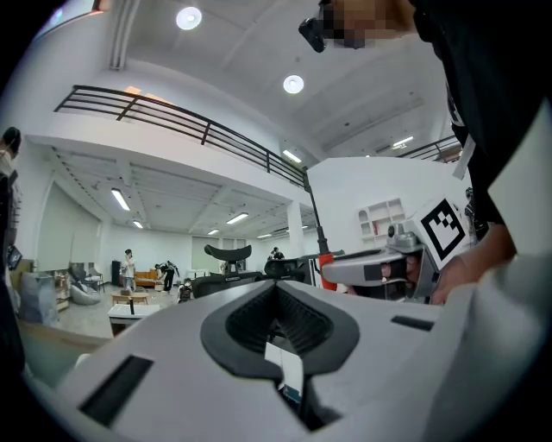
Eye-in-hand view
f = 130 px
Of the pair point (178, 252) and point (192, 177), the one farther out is point (178, 252).
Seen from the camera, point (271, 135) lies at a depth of 367 centimeters.
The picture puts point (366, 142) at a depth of 491 centimeters.
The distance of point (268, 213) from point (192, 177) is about 272 centimeters.
